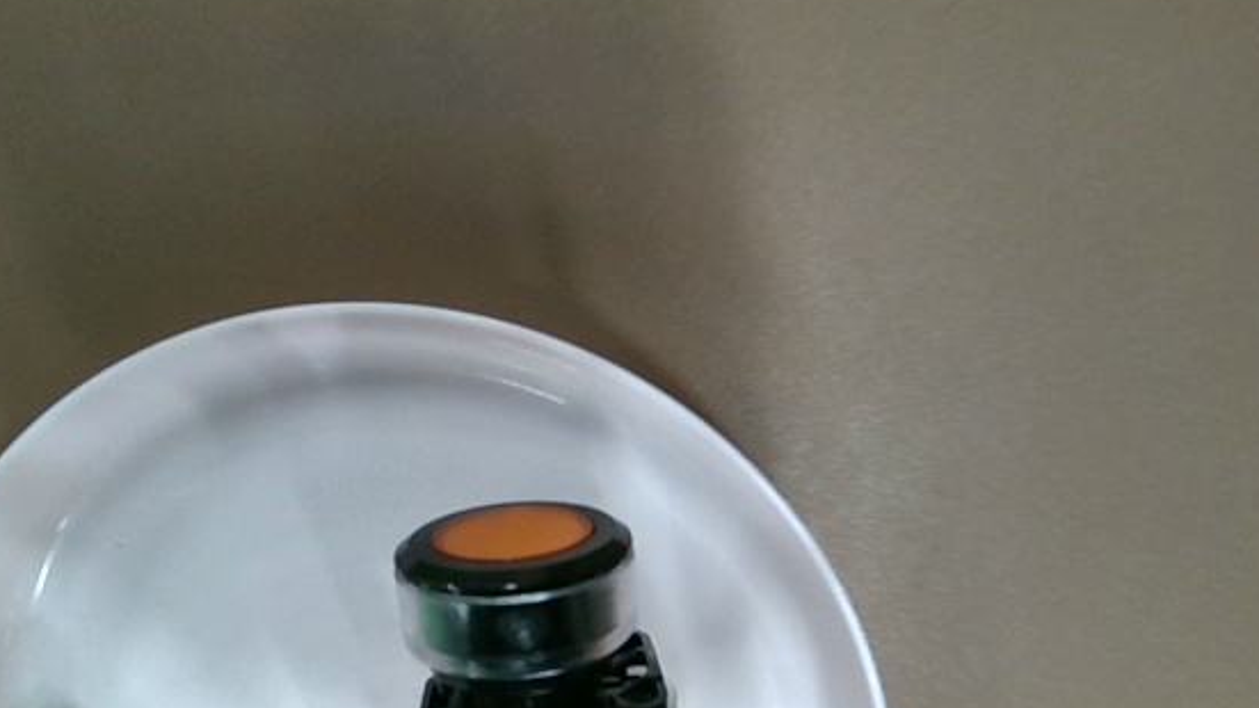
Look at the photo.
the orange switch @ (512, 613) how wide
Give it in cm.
3.3 centimeters.
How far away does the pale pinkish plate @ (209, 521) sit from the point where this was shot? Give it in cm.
16.9 centimeters.
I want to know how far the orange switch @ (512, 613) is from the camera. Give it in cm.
12.0 centimeters.
